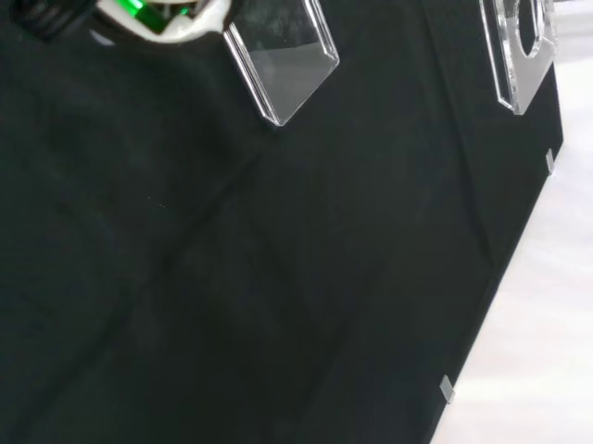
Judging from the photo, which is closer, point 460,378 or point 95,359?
point 95,359

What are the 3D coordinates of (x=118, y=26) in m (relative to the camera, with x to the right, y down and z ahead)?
(-0.104, -0.113, 0.327)

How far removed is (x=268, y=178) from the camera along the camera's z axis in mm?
439

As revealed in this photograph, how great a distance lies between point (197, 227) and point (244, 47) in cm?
13.2

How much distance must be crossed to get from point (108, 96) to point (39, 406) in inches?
7.06

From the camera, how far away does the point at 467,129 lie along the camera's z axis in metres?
0.70

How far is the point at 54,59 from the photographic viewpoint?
302 mm

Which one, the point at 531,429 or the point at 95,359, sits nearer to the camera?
the point at 95,359

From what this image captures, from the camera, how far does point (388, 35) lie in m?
0.54

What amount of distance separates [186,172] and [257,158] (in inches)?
2.64

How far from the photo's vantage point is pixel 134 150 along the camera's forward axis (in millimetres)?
345

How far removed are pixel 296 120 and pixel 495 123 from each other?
414mm

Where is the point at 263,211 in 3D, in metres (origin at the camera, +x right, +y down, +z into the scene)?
(-0.028, -0.009, 0.438)

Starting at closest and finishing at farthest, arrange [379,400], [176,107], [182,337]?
[176,107]
[182,337]
[379,400]

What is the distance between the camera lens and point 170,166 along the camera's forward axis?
367 millimetres

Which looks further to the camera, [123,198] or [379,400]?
[379,400]

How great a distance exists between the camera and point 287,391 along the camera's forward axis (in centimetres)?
48.8

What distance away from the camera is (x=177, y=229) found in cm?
37.7

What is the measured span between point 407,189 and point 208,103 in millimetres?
288

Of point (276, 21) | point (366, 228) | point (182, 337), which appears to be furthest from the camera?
point (366, 228)

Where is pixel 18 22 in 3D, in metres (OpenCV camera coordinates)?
(-0.138, -0.099, 0.281)

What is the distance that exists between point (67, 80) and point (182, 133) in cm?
8.2

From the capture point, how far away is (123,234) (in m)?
0.35
